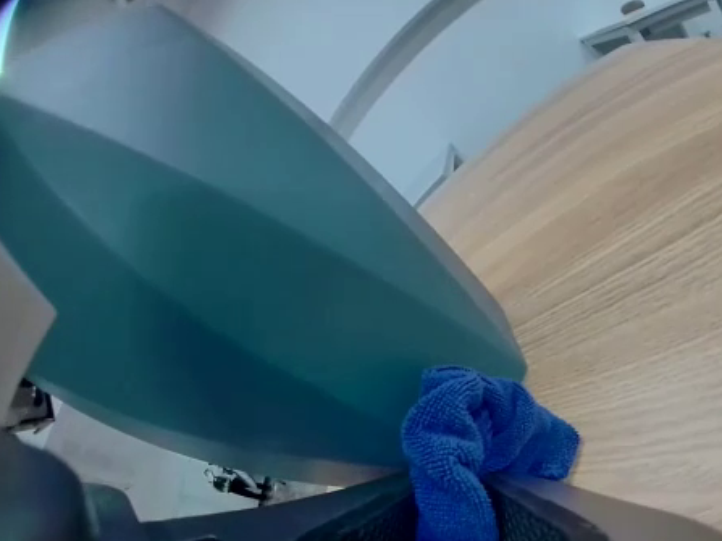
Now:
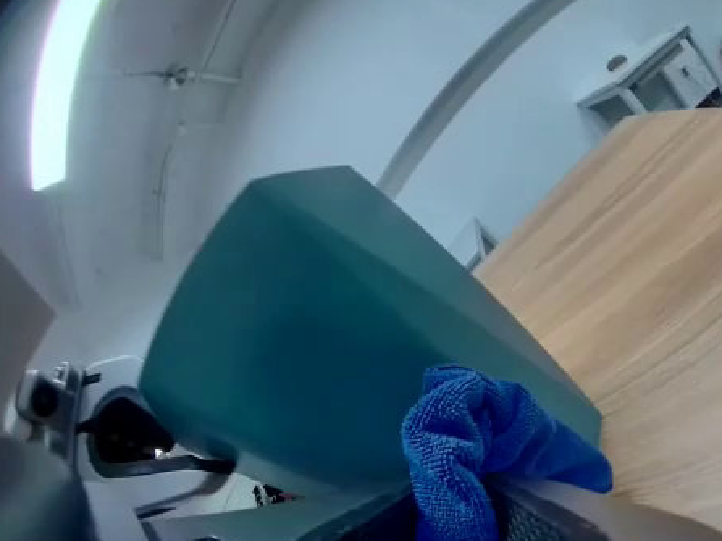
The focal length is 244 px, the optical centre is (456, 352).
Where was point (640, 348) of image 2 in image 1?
[588, 255]
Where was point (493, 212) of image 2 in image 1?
[469, 136]
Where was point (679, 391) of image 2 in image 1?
[635, 315]
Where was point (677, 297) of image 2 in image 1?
[648, 198]
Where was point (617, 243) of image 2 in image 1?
[584, 145]
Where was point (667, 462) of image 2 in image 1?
[604, 416]
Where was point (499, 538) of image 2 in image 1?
on the gripper
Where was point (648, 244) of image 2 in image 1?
[620, 145]
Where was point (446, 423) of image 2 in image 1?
on the gripper
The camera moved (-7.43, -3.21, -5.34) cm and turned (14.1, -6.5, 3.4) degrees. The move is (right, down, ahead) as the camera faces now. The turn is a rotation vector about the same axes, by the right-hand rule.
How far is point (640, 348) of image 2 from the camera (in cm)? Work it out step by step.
In image 1: (588, 255)
Lens distortion: too large to triangulate
Depth ~ 21.1 cm
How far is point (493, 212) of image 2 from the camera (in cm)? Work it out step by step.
In image 1: (469, 136)
Lens distortion: too large to triangulate
Depth ~ 180.4 cm
